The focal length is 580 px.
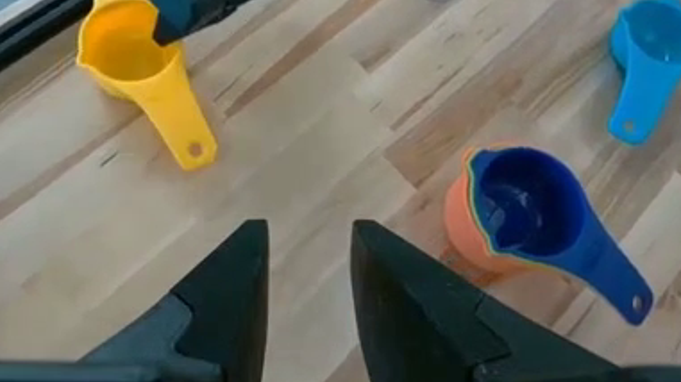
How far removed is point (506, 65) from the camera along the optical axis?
50.4 centimetres

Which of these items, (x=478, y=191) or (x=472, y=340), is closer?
(x=472, y=340)

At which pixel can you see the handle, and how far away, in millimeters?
(179, 127), 383 millimeters

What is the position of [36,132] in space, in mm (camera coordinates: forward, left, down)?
(391, 219, -41)

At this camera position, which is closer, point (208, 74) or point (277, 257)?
point (277, 257)

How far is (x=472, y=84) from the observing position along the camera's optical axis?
1.607 feet

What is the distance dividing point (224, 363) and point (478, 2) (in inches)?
20.21

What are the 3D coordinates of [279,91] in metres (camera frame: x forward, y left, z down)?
(0.447, 0.048, -0.078)

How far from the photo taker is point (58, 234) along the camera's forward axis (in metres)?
0.375

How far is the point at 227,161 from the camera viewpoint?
1.376 ft

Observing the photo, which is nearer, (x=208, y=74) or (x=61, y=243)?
(x=61, y=243)

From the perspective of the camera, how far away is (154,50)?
16.38 inches

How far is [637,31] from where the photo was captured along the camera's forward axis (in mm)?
509

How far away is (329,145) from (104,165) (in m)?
0.167

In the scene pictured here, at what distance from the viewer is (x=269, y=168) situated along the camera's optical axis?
42.5cm

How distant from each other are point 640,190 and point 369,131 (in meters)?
0.223

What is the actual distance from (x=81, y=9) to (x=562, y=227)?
38.7 centimetres

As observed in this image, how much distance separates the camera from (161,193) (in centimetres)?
40.1
